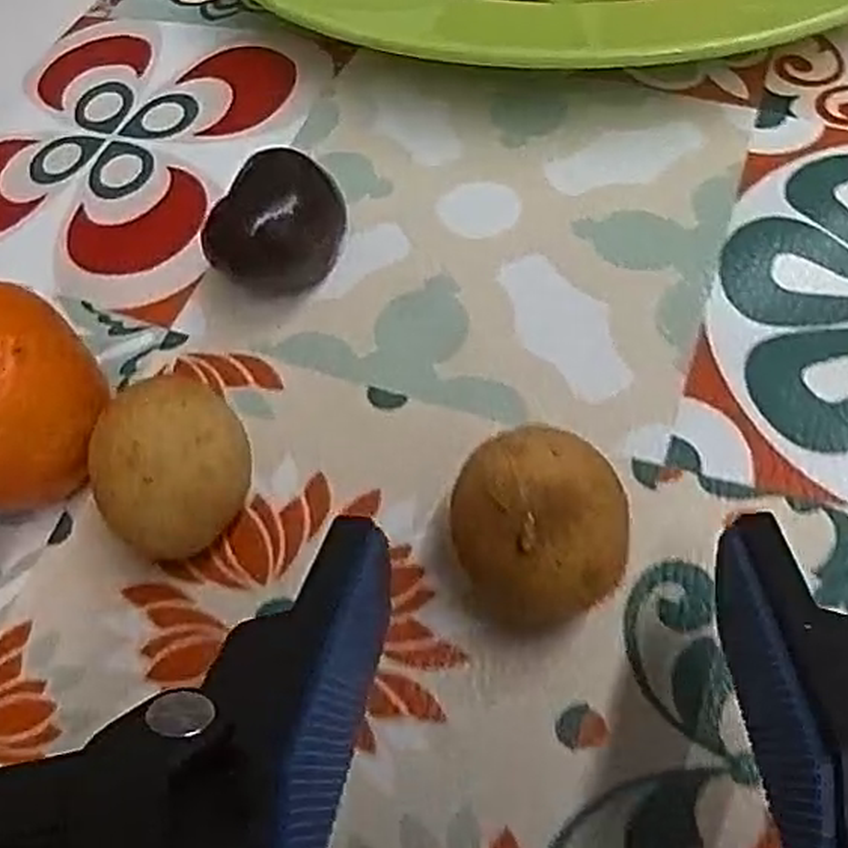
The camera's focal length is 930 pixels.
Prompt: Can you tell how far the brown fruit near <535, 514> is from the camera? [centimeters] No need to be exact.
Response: The camera is 12 cm from the brown fruit near <535, 514>.

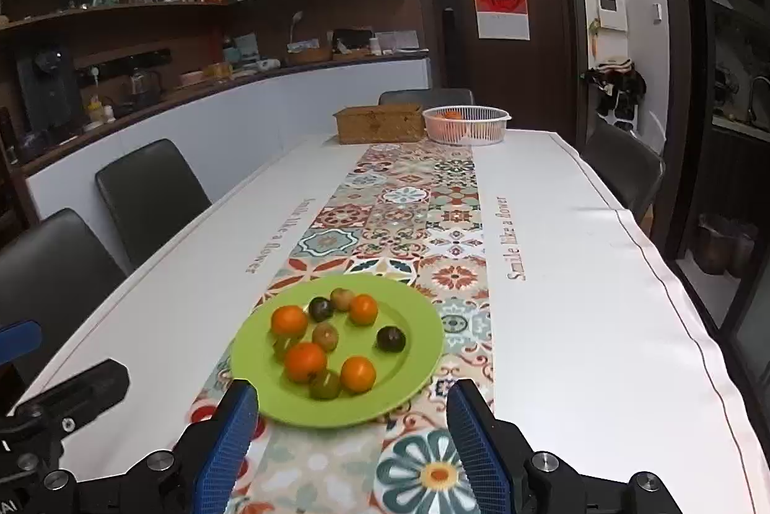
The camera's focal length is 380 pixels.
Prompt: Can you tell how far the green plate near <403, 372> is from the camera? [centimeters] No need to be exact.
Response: The camera is 34 cm from the green plate near <403, 372>.

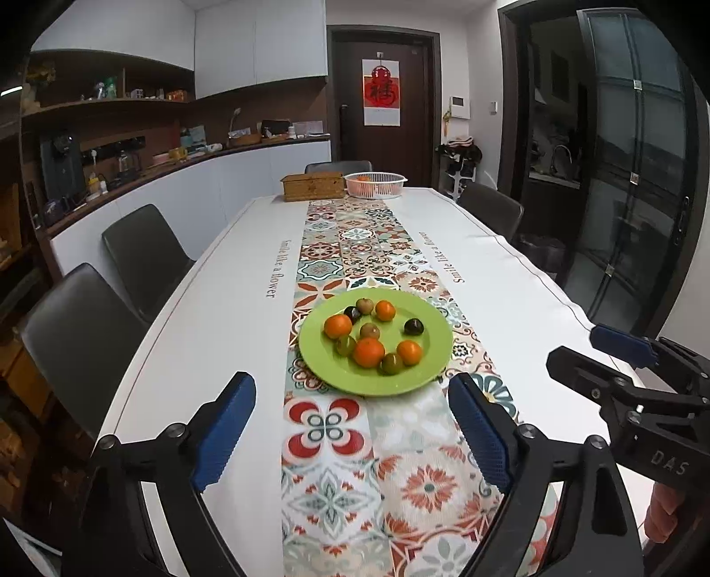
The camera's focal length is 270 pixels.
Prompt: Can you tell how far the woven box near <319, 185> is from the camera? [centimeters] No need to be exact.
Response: The camera is 104 cm from the woven box near <319, 185>.

